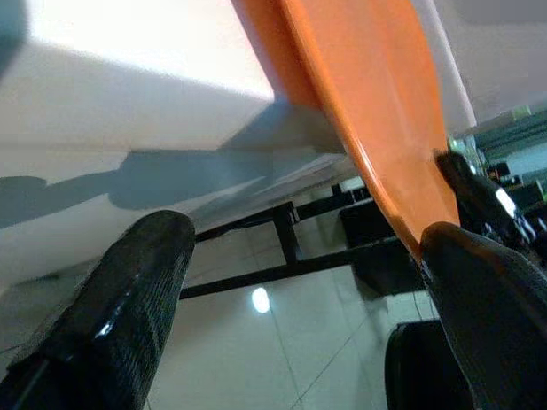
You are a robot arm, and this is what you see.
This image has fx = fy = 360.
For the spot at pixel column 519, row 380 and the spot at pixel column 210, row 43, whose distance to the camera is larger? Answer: Probably the spot at pixel column 210, row 43.
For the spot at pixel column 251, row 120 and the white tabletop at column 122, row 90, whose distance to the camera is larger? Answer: Probably the spot at pixel column 251, row 120.
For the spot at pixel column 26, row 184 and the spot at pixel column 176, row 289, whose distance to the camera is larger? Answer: Probably the spot at pixel column 26, row 184.
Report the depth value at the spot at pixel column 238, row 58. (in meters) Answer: It's 0.087 m away.
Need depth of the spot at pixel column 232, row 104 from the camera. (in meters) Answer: The depth is 0.089 m.
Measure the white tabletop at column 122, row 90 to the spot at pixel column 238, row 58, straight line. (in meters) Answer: It comes to 0.031 m.
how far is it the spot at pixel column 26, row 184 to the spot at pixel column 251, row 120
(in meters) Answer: roughly 0.069 m
